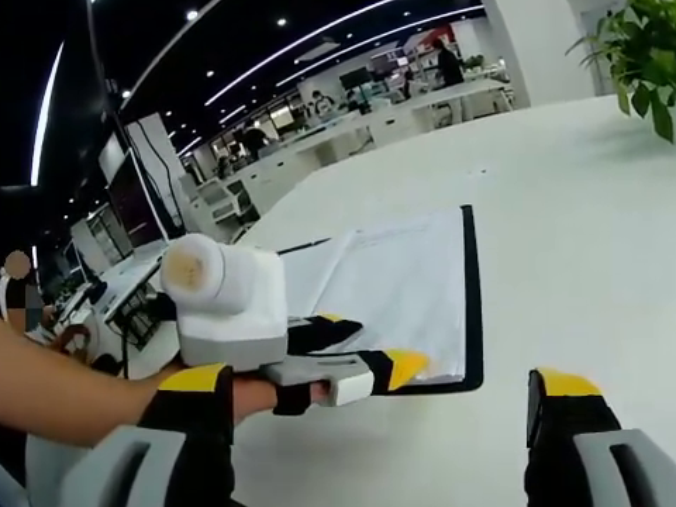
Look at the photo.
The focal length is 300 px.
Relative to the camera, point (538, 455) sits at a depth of 3 in.
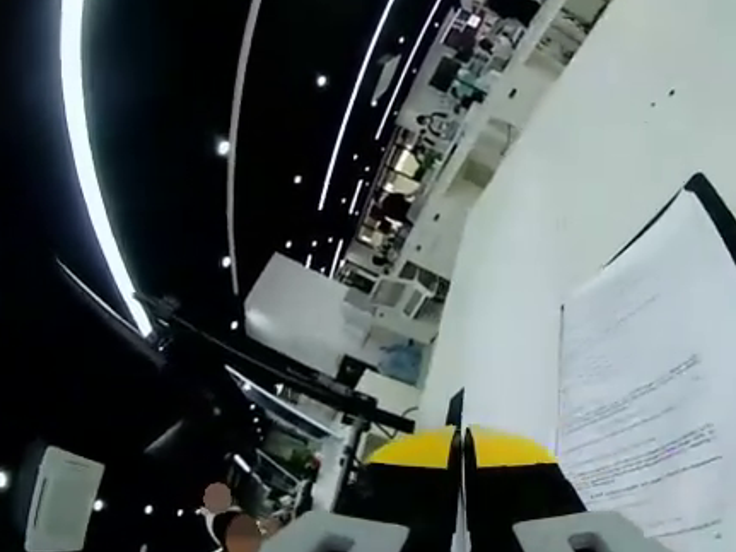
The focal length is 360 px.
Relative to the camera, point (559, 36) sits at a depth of 127 in.
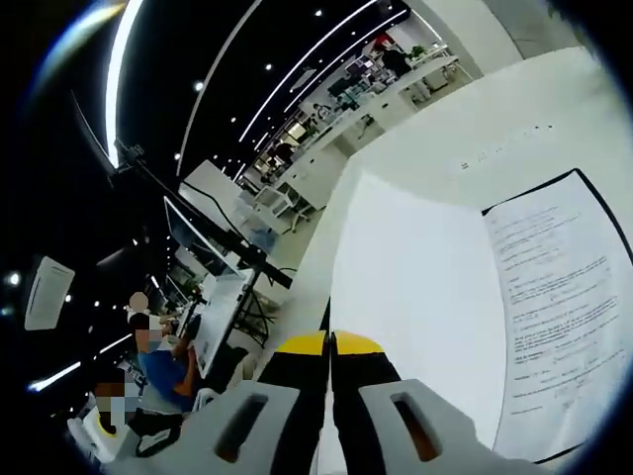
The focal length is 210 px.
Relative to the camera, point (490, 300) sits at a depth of 6 in.
